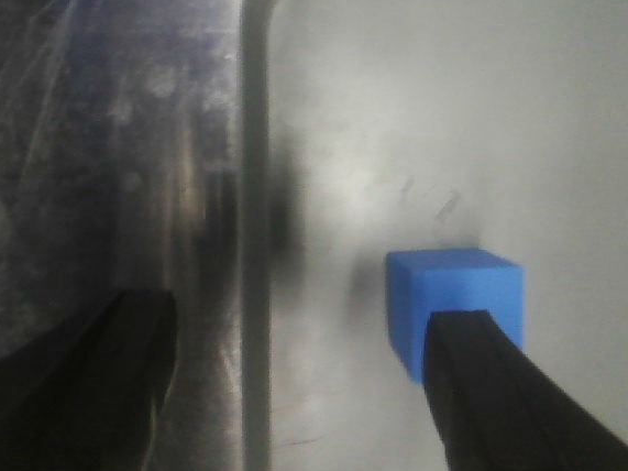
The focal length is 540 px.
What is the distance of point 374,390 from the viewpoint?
203 mm

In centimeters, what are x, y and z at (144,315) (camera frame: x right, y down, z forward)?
(-3.2, 1.5, 10.3)

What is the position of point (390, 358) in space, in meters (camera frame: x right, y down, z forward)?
(0.028, 0.045, 0.201)

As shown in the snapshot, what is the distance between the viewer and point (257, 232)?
0.191 metres

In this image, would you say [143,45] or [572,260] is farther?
[572,260]

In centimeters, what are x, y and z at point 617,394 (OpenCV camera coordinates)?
(11.5, 6.0, 21.3)

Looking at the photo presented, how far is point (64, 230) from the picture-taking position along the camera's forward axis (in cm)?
18.7

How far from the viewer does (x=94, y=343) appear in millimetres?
94

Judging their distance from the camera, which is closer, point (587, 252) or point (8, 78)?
point (8, 78)

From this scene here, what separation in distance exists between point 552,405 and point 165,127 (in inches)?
5.81

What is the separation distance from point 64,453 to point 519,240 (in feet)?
0.555

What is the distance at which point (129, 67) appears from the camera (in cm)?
18.2

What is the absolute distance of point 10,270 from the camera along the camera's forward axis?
0.613 feet

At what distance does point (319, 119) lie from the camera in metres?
0.186

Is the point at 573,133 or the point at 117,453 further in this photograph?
the point at 573,133

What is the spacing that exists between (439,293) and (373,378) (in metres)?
0.054

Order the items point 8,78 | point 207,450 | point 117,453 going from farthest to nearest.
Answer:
point 207,450
point 8,78
point 117,453

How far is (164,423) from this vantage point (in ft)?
0.656

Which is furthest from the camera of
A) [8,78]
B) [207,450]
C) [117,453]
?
[207,450]

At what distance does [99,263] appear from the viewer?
18.9 centimetres

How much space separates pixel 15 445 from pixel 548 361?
189 millimetres

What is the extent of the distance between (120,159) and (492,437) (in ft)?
0.494

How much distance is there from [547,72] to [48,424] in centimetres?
18.7
